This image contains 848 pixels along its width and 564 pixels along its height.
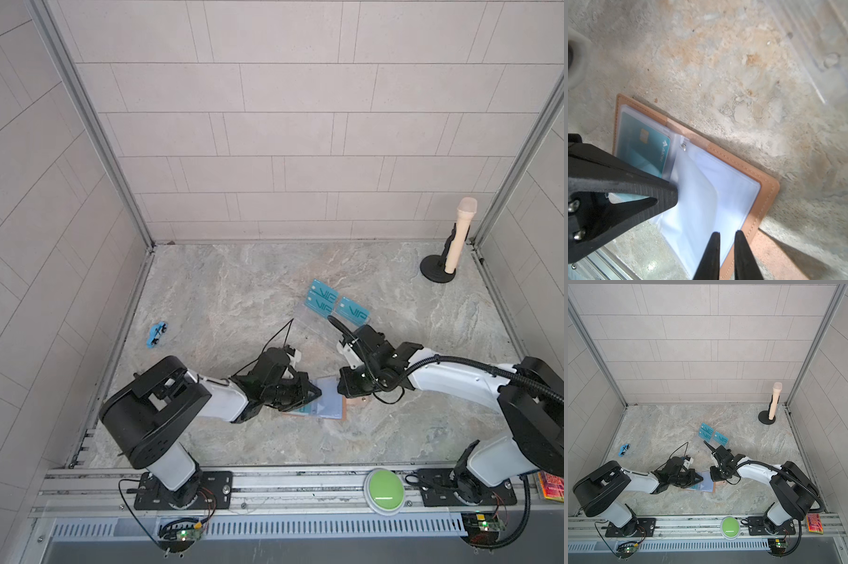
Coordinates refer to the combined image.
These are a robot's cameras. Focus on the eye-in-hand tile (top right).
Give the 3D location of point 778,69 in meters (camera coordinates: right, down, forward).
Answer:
(0.044, -0.040, 0.094)

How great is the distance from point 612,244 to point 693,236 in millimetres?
151

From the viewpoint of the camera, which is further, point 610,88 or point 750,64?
point 610,88

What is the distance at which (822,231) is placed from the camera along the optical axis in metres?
0.091

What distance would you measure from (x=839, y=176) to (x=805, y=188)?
0.020 metres

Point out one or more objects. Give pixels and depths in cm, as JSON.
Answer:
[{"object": "loose pale pocket leaf", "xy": [697, 194], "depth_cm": 13.6}, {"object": "teal credit card", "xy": [644, 147], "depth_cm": 16.0}]

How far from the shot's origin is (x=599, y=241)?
12.0 centimetres

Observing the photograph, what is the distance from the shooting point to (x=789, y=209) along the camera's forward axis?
10.0 centimetres

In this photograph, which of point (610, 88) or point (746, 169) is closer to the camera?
point (746, 169)

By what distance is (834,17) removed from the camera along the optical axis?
7.8 cm

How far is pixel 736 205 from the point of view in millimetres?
119

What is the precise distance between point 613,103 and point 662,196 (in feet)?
0.356

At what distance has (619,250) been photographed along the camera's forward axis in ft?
0.716

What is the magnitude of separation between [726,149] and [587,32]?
0.184 m

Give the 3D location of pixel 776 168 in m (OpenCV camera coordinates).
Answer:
(0.047, 0.018, 0.101)

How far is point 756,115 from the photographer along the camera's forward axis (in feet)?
0.341

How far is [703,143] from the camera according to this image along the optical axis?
0.127 meters

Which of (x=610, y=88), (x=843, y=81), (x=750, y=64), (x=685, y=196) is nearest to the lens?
(x=843, y=81)
